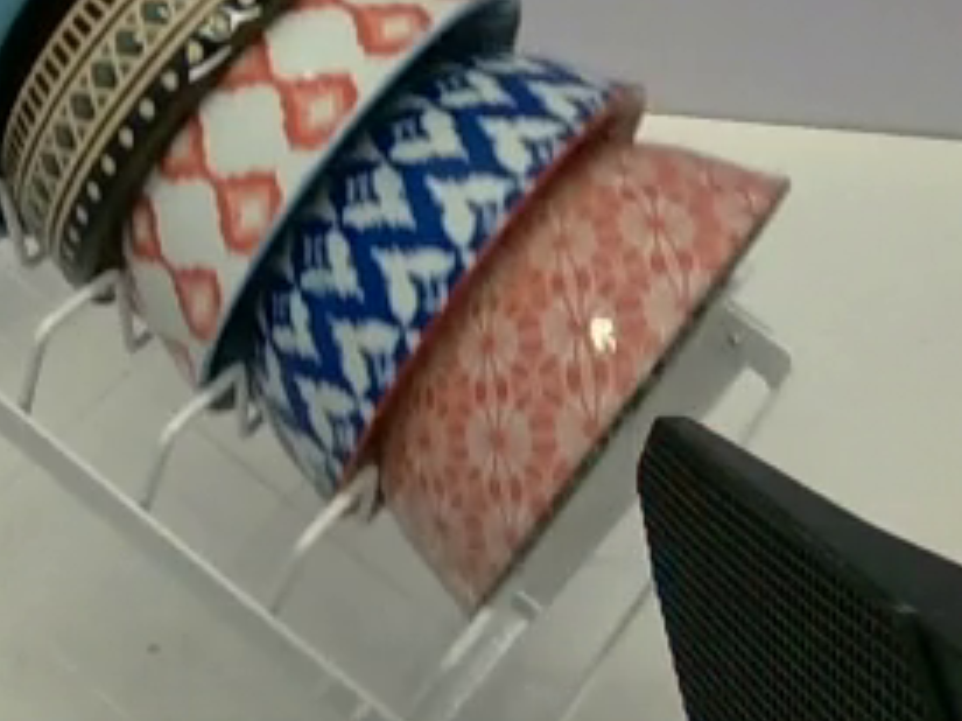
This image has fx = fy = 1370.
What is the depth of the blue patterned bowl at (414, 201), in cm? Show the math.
True size ≈ 9.4 cm
Opposite edges: (266, 413), (547, 60)
Apparent size = sqrt((547 - 266)^2 + (413 - 60)^2) = 451 px
Distance from the camera = focal length * true size / apparent size = 1370 * 9.4 / 451 = 28.6 cm
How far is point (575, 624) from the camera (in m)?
0.576
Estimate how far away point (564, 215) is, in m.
0.266
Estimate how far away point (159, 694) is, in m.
0.526
